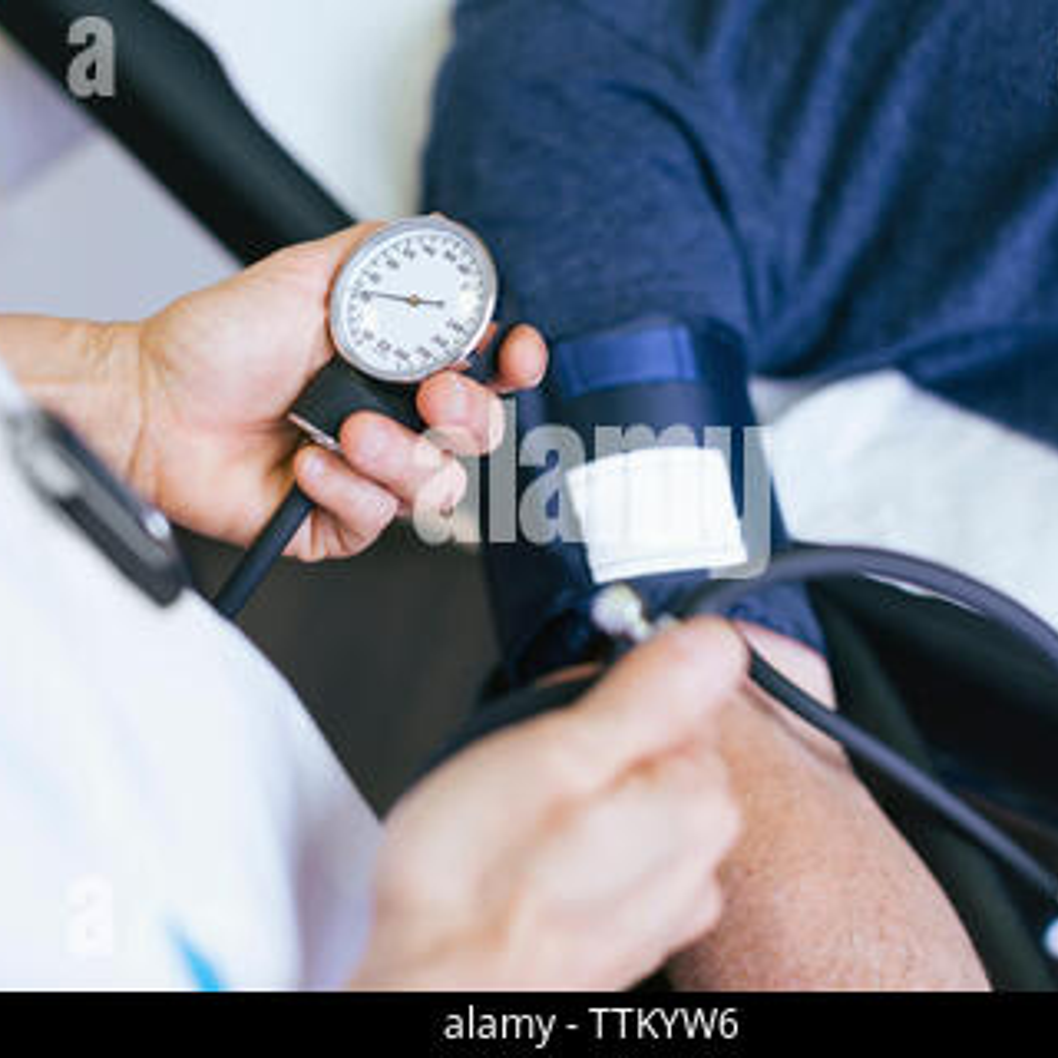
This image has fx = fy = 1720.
> How wide do my fingers need to spread to hold the gauge dial at column 414, row 299 in inches? Round it.
2 inches
> Hey, how wide's the blue blood pressure cuff at column 629, row 490 in inches? Round it.
6 inches
> Camera distance of the gauge dial at column 414, row 299 in inches? Round it.
24 inches
> How far do you reckon the gauge dial at column 414, row 299 is from the blue blood pressure cuff at column 629, row 490 in inches? Round it.
4 inches
